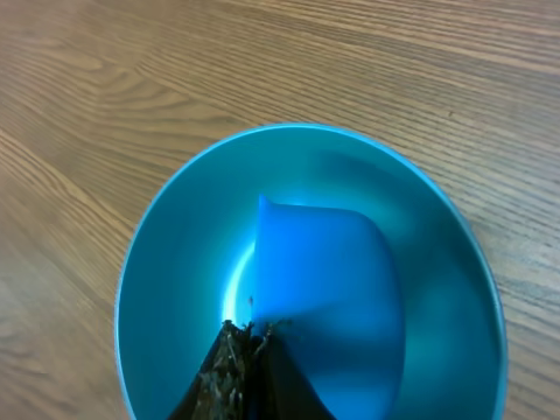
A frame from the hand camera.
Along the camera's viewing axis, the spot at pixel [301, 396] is six centimetres out.
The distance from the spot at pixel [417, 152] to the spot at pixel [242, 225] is twelve centimetres.
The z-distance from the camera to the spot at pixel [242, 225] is twenty-three centimetres.
